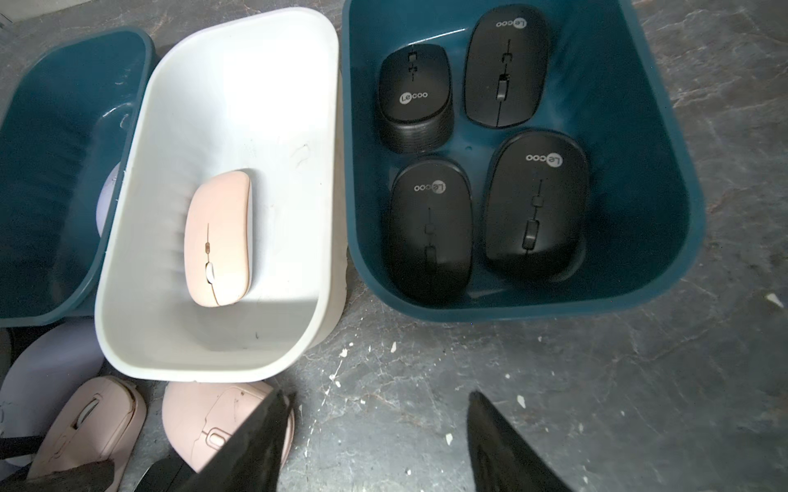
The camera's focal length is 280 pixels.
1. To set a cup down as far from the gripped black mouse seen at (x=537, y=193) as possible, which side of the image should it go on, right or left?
left
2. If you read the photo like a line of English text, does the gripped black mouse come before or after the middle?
after
